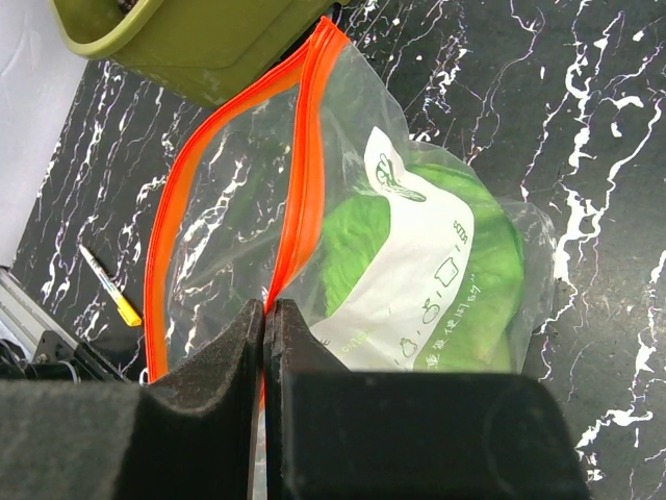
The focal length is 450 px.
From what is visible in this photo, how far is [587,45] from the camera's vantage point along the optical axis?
1.127 feet

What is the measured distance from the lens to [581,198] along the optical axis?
0.33m

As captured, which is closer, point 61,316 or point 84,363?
point 84,363

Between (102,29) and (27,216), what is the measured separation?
1.246ft

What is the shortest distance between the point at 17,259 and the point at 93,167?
0.21 m

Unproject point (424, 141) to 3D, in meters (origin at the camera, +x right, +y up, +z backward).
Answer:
(0.075, 0.091, -0.387)

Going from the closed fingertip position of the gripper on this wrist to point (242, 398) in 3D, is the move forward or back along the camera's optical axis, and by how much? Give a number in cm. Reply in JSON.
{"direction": "back", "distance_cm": 5.7}

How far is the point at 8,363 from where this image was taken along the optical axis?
1.452 feet

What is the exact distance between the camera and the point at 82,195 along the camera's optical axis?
60.7 centimetres

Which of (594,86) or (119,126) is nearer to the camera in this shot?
(594,86)

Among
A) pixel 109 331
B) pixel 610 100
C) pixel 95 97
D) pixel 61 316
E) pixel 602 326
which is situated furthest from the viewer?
pixel 95 97

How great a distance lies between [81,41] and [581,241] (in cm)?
43.4

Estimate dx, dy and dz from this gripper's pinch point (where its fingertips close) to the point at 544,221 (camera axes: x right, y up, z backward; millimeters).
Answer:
(171, 39, -186)

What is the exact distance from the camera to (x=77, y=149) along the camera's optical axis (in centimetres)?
63.7

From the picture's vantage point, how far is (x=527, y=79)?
1.176 ft

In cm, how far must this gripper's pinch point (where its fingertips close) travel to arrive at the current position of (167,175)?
43.6

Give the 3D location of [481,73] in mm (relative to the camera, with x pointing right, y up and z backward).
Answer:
(119, 142, -376)

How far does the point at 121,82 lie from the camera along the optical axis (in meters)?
0.61

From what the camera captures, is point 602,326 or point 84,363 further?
point 84,363

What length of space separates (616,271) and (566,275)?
0.03 meters

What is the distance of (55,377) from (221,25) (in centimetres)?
43.3

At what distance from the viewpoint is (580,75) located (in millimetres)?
342

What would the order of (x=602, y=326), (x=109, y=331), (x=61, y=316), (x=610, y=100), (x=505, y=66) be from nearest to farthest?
(x=602, y=326)
(x=610, y=100)
(x=505, y=66)
(x=109, y=331)
(x=61, y=316)

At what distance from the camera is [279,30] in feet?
1.39

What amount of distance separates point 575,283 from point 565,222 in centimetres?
4.3

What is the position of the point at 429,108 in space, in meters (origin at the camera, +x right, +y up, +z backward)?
(0.080, 0.119, -0.391)

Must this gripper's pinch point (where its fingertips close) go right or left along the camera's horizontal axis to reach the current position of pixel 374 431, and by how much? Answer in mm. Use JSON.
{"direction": "right", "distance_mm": 25}
